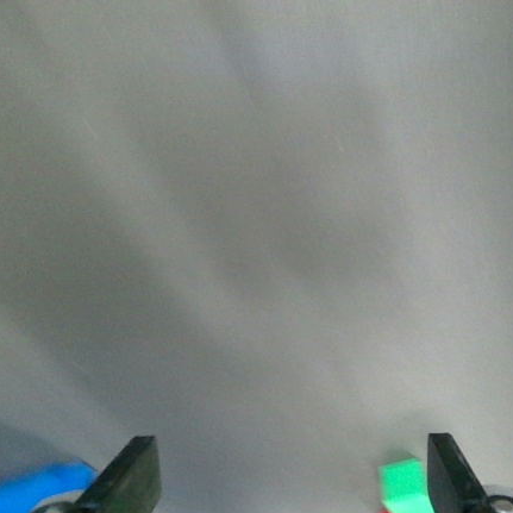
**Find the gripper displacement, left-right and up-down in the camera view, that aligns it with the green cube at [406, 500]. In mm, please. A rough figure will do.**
right: 79, down: 133

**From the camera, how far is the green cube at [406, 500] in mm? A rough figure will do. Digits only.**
386

